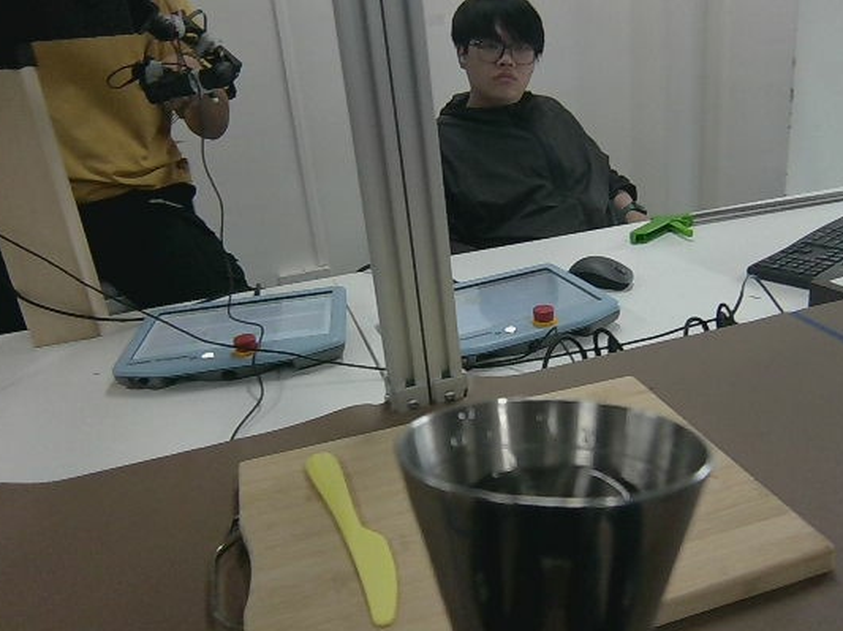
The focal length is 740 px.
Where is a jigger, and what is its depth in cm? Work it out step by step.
Pixel: (554, 503)
Endpoints: (424, 540), (682, 540)
Size in the image = 682 - 424 = 258 px
Physical size ≈ 5.3 cm
Depth = focal length * physical size / size in the image = 740 * 5.3 / 258 = 15.2 cm
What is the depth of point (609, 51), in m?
2.69
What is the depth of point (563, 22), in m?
2.59
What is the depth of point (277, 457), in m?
0.55
